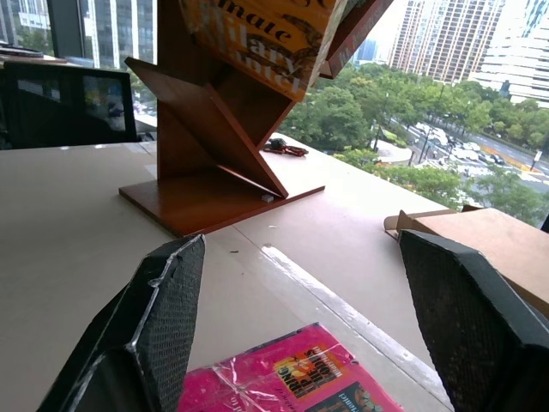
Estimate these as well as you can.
Q1. What's the depth to the point at (238, 222) in inches? Just the number.
A1. 18.4

Q2. I want to know how far the point at (254, 285) is from the camera. (in inches) Just the number.
A2. 13.7

Q3. Give me the depth of the point at (277, 72). (in inches) Just the number.
A3. 14.0

